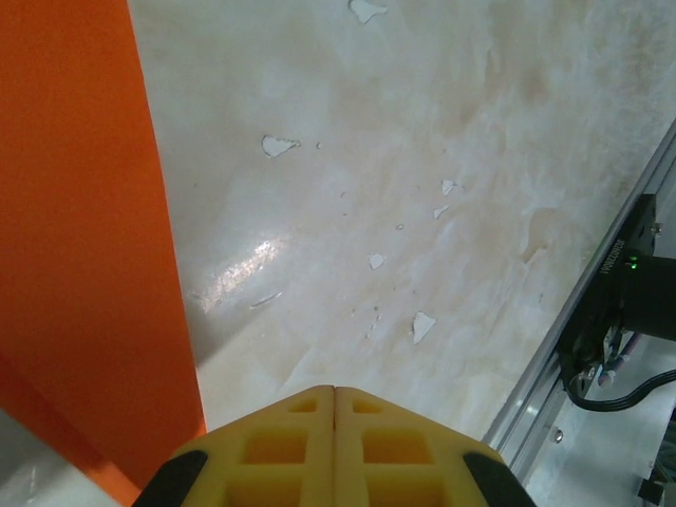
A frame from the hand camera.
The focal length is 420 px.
Depth aside, aligning with the paper @ column 85, row 264 needs a move of 4.8 cm left and 3.6 cm up.
To be level with the metal rail @ column 538, row 378, the gripper must still advance 13.8 cm.
In the gripper's forward direction, the gap from the tips to the green light @ column 634, row 266 measures 21.2 cm.
